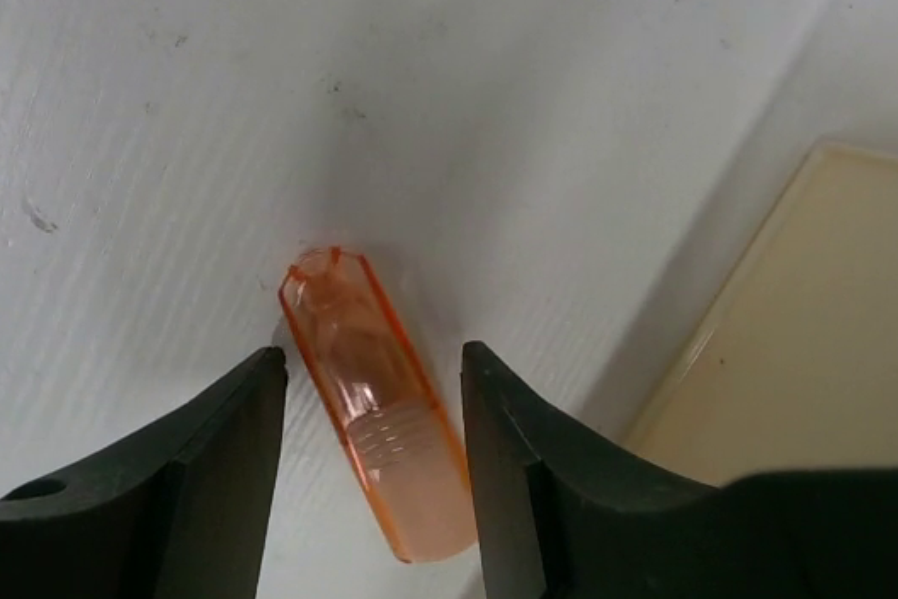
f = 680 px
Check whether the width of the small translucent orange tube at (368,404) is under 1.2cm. no
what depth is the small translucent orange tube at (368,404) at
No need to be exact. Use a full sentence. The distance between the lens and the small translucent orange tube at (368,404) is 15cm.
